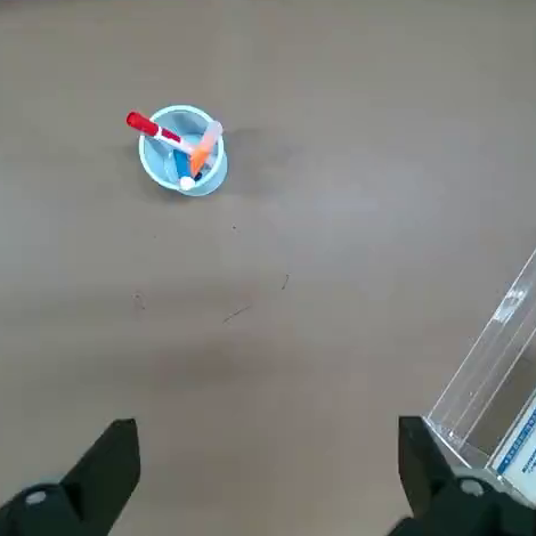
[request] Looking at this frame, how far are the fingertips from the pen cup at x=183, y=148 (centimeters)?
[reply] 40.5 cm.
